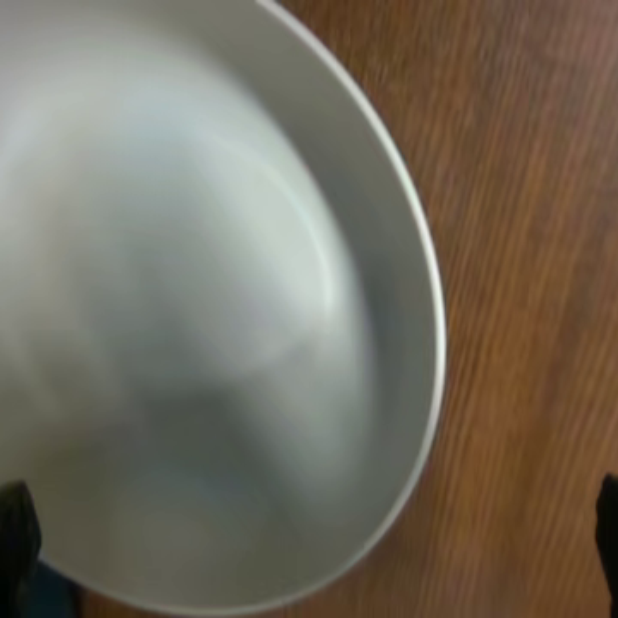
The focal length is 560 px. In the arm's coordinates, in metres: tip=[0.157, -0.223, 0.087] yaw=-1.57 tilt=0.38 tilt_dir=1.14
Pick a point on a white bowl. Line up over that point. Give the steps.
White bowl: at (150, 275)
Going straight down, the gripper lands at: (399, 351)
Offset right in the picture ≈ -0.098 m
Offset up in the picture ≈ 0.013 m
Picture right, in the arm's axes = (cos(yaw), sin(yaw)) = (cos(-1.57), sin(-1.57)) = (0.001, -1.000)
Picture up, in the arm's axes = (-sin(yaw), cos(yaw)) = (1.000, 0.001)
Move = offset right · picture right + offset up · picture up = -0.098 · (0.001, -1.000) + 0.013 · (1.000, 0.001) = (0.013, 0.098) m
Goal = tip + move = (0.157, -0.223) + (0.013, 0.098) = (0.170, -0.125) m
Length of the move = √(0.013² + 0.098²) = 0.099 m
Lined up before the move (within 0.02 m)? 0.099 ≥ 0.02, so no
